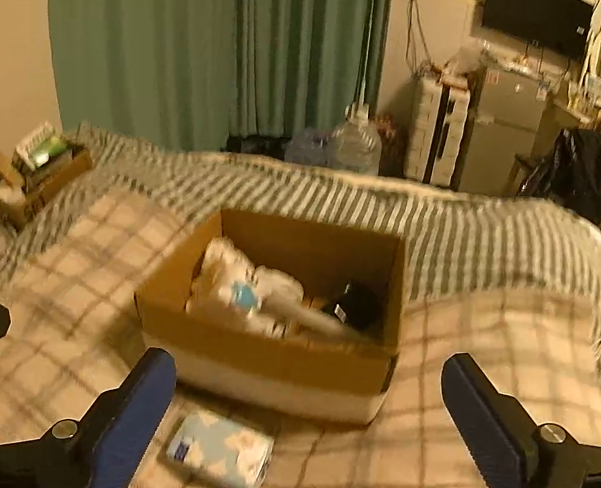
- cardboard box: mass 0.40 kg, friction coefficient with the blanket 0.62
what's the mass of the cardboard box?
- 0.40 kg
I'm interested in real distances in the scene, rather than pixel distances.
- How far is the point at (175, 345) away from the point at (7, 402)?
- 167 millimeters
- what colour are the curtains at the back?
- the curtains are green.
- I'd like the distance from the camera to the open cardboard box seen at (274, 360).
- 266 millimeters
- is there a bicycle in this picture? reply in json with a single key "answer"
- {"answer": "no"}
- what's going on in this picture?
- an open cardboard box with a few things inside sits on a plaid blanket on a bed, with gripper fingers at the bottom edge and a cluttered room behind.
